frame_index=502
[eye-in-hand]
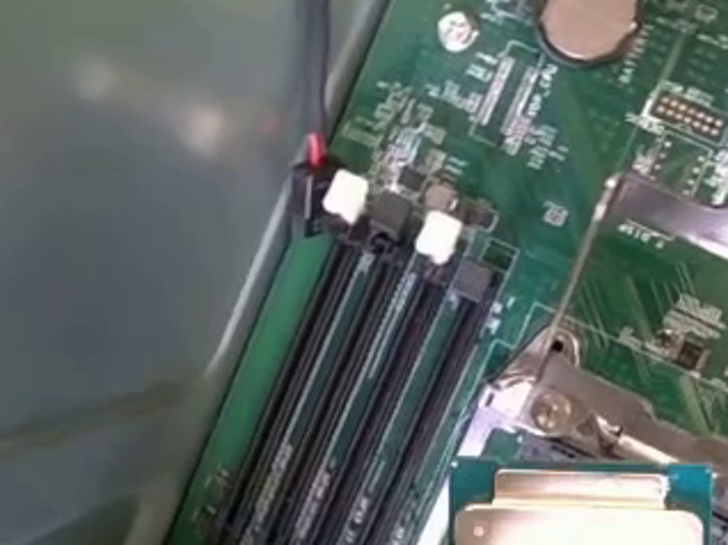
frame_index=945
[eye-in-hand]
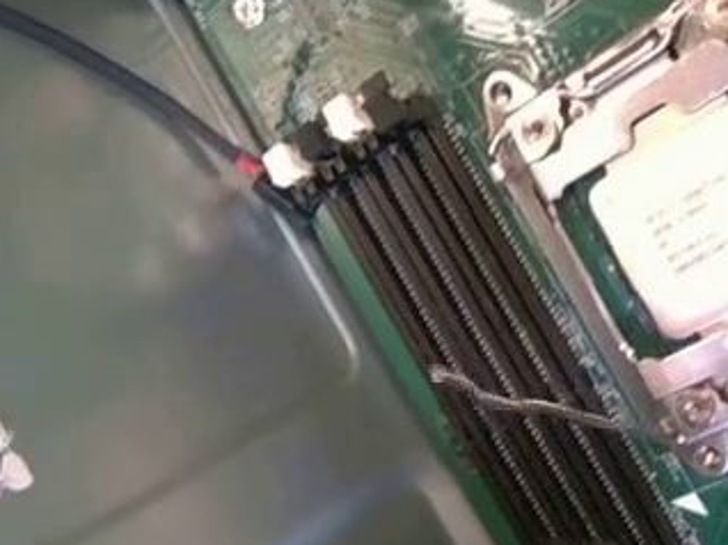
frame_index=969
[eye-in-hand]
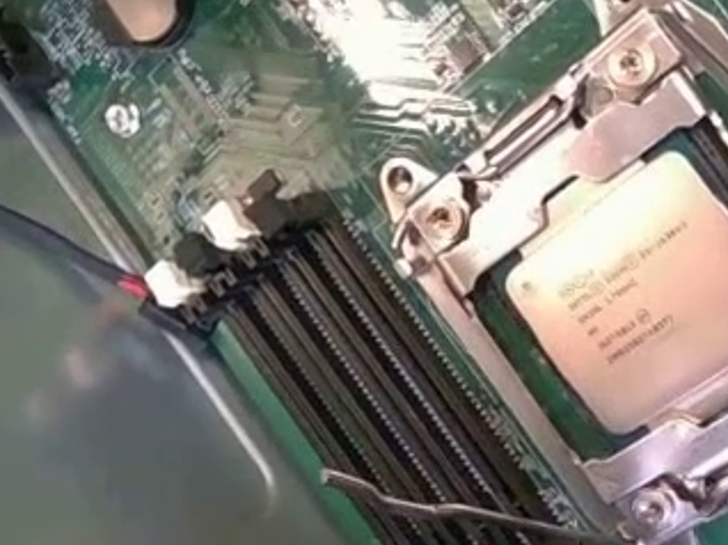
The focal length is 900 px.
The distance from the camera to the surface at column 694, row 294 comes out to 15.5 cm.
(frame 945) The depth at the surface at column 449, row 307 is 21.8 cm.
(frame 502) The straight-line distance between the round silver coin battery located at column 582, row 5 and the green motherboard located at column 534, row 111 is 2.3 cm.
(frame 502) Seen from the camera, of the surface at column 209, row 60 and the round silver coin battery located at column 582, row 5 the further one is the round silver coin battery located at column 582, row 5.
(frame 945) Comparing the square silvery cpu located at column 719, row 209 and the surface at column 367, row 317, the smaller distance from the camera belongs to the square silvery cpu located at column 719, row 209.
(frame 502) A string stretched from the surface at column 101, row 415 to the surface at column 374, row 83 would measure 8.9 cm.
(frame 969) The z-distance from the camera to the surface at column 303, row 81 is 19.5 cm.
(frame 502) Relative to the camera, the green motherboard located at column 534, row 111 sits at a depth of 19.1 cm.
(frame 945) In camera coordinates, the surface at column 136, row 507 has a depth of 16.5 cm.
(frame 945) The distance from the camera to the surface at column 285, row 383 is 20.8 cm.
